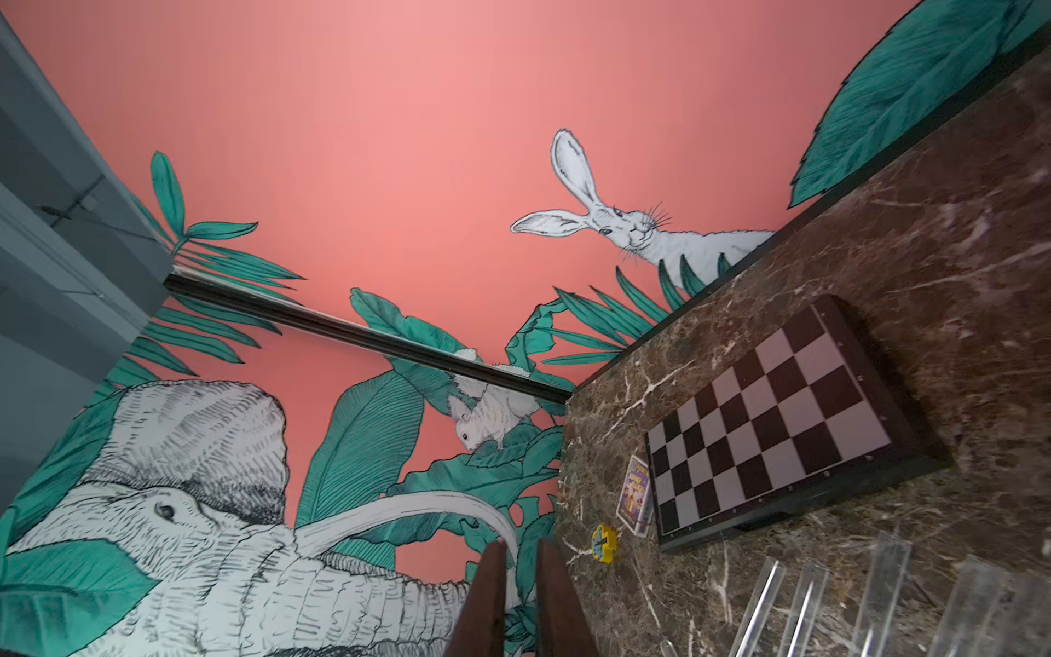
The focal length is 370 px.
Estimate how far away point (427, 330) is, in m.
0.842
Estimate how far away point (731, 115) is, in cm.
36.7
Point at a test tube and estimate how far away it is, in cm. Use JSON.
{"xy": [888, 569], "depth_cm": 25.7}
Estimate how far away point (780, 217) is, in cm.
44.6
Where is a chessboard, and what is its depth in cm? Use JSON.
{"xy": [793, 434], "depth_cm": 31.9}
